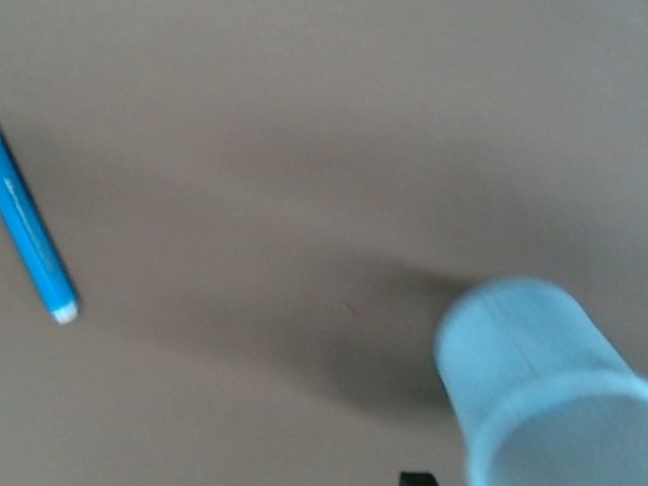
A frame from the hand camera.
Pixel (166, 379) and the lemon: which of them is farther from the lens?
I can't tell, because I don't see any lemon.
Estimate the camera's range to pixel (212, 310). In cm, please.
36.1 cm
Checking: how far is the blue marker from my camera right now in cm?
32.4 cm
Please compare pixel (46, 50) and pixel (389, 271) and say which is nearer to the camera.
Pixel (46, 50)
